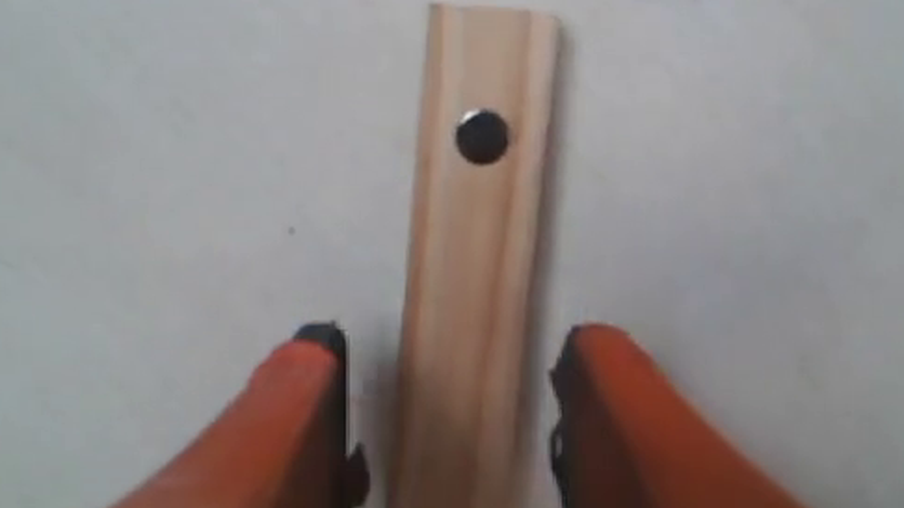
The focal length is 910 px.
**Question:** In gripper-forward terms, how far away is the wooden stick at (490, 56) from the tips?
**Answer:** I'd say 1.2 centimeters.

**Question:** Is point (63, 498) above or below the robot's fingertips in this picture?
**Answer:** In the picture, point (63, 498) is below the robot's fingertips.

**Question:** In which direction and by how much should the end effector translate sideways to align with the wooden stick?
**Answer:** It comes to 0.4 centimeters right.

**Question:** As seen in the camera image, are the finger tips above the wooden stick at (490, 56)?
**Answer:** No.

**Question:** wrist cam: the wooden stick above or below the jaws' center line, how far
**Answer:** Approximately 4.2 centimeters up.

